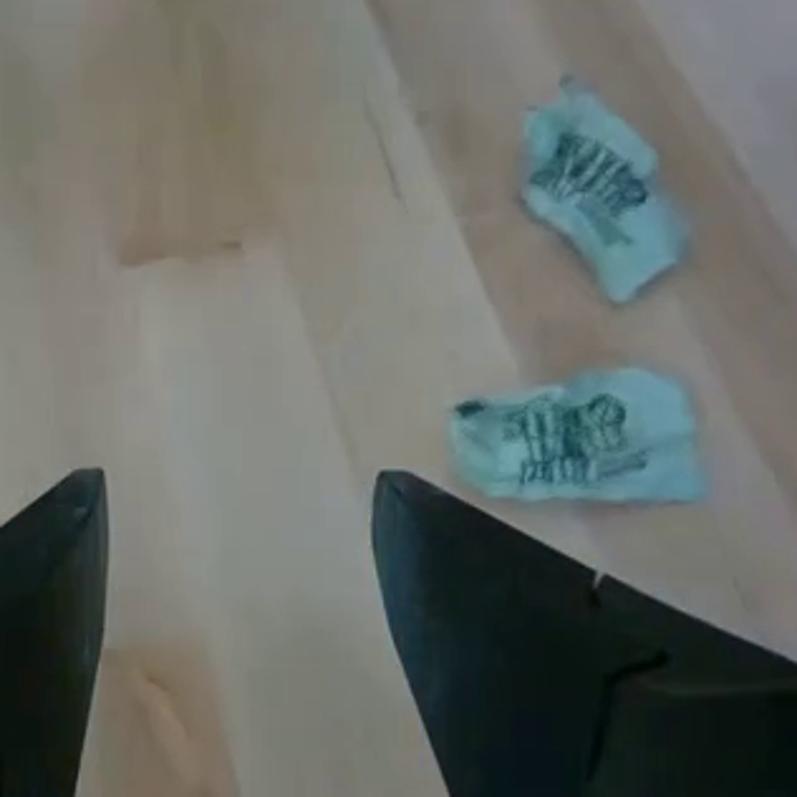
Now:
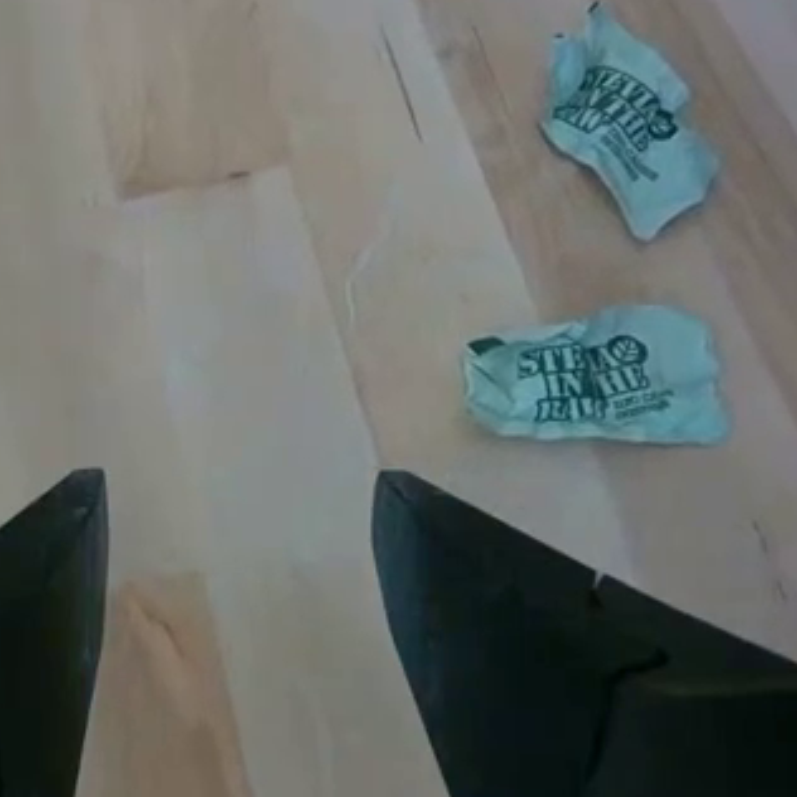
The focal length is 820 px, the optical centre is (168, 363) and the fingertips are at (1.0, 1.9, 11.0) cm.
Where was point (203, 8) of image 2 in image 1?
[197, 84]
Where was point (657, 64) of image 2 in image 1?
[626, 133]
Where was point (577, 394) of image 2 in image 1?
[559, 456]
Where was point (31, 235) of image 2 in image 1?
[33, 305]
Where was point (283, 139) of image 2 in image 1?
[275, 209]
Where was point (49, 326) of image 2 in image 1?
[51, 392]
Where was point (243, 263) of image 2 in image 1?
[238, 330]
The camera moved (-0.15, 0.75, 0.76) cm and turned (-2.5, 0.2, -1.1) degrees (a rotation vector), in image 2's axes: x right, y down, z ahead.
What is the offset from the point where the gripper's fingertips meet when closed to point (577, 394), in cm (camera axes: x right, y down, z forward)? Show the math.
In image 1: (559, 456)
Lens distortion: small
With the camera's turn undone = (559, 456) rotated by (2.5, -0.2, 1.1) degrees = (552, 427)
Disparity in y = 427 − 394 = 33 px
Pixels from centre = 427 − 363 = 64 px
Depth = (focal length × move down − pixels from centre × move ahead) ÷ disparity = (820 × 0.75 − 64 × 0.76) ÷ 33 = (615 − 48.64) ÷ 33 = 566.36 ÷ 33 = 17.2 cm
Right of the camera = (x − centre x) × depth ÷ focal length = (577 − 168) × 17.2 ÷ 820 = 8.6 cm
Down from the camera = (y − centre y) × depth ÷ focal length = (394 − 363) × 17.2 ÷ 820 = 0.7 cm
From the fingertips = (right, down, depth) − fingertips = (8.6, 0.7, 17.2) − (1.0, 1.9, 11.0) = (7.6, -1.2, 6.2) cm
Between the fingers? no
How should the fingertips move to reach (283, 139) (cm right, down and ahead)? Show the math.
In image 1: (275, 209)
Lens distortion: small
With the camera's turn undone = (275, 209) rotated by (2.5, -0.2, 1.1) degrees = (276, 174)
Disparity in y = 174 − 139 = 35 px
Pixels from centre = 174 − 363 = -189 px
Depth = (focal length × move down − pixels from centre × move ahead) ÷ disparity = (820 × 0.75 − (-189) × 0.76) ÷ 35 = (615 − (-143.64)) ÷ 35 = 758.64 ÷ 35 = 21.7 cm
Right of the camera = (x − centre x) × depth ÷ focal length = (283 − 168) × 21.7 ÷ 820 = 3.0 cm
Down from the camera = (y − centre y) × depth ÷ focal length = (139 − 363) × 21.7 ÷ 820 = -5.9 cm
From the fingertips = (right, down, depth) − fingertips = (3.0, -5.9, 21.7) − (1.0, 1.9, 11.0) = (2.0, -7.8, 10.7) cm
Between the fingers? no
